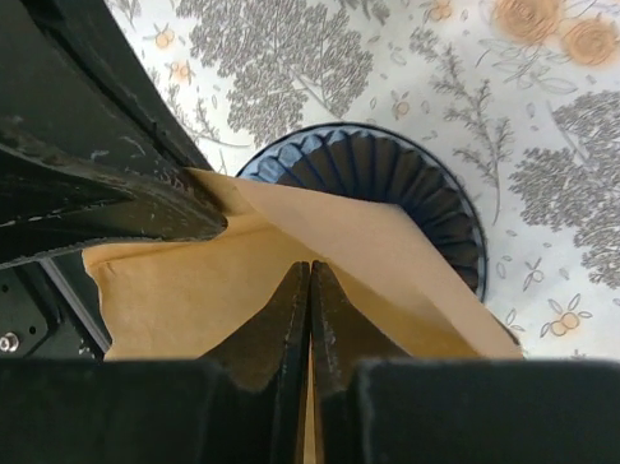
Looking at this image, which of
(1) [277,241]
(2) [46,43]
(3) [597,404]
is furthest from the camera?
(1) [277,241]

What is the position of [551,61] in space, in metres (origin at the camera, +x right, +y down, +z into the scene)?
(0.145, -0.102, 0.293)

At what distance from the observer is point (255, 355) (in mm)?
82

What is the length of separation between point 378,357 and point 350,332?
0.041 feet

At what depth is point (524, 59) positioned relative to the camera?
11.68 inches

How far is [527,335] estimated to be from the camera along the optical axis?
0.300m

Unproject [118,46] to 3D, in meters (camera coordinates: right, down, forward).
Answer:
(-0.033, -0.032, 0.085)

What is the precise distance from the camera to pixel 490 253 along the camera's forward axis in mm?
305

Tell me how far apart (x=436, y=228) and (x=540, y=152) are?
0.541 feet

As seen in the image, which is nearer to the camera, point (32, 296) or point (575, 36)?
point (575, 36)

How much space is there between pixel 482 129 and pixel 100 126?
0.270 m

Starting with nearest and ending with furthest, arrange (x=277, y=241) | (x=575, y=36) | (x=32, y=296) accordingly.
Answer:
1. (x=277, y=241)
2. (x=575, y=36)
3. (x=32, y=296)

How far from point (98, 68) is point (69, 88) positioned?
0.037ft

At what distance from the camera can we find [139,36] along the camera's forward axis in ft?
1.187

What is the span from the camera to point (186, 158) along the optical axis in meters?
0.109

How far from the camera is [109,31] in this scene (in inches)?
3.24

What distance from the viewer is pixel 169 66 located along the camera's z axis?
0.356m

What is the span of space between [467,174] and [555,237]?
64 mm

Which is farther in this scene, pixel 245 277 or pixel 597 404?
pixel 245 277

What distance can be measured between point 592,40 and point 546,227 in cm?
11.4

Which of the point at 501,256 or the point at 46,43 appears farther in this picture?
the point at 501,256

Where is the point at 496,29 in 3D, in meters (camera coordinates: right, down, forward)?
(0.115, -0.124, 0.300)

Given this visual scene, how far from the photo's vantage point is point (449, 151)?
309 mm
